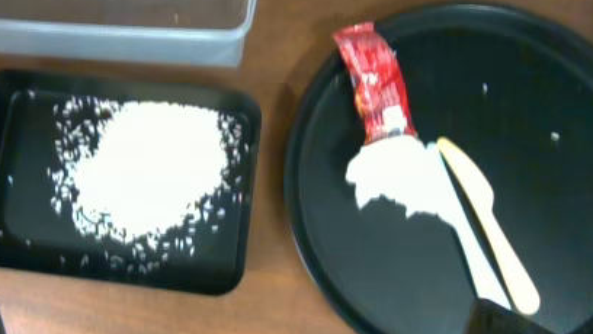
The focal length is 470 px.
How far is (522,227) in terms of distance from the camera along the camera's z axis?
476 mm

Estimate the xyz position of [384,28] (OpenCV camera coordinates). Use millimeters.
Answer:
(87, -140, 487)

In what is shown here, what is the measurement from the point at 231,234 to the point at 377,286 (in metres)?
0.144

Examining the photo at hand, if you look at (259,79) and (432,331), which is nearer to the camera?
(432,331)

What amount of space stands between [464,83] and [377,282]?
0.218m

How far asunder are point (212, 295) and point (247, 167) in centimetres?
12.5

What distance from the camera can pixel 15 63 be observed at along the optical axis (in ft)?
1.506

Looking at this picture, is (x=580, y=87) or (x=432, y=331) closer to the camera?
(x=432, y=331)

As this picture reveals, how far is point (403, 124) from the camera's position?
45.8 centimetres

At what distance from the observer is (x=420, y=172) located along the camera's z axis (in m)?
0.441

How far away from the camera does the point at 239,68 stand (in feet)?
1.582

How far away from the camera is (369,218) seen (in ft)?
1.521

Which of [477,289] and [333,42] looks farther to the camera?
[333,42]

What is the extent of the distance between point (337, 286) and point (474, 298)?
4.98 inches

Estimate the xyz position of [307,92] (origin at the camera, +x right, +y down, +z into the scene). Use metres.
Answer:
(0.009, -0.073, 0.463)

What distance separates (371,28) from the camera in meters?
0.472

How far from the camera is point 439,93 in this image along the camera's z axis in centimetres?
49.3

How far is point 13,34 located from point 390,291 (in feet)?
1.360

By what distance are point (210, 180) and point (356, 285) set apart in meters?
0.170

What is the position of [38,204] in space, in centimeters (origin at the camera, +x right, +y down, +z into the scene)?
(-25.2, 3.7, 43.5)

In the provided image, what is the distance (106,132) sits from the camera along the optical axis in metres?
0.453
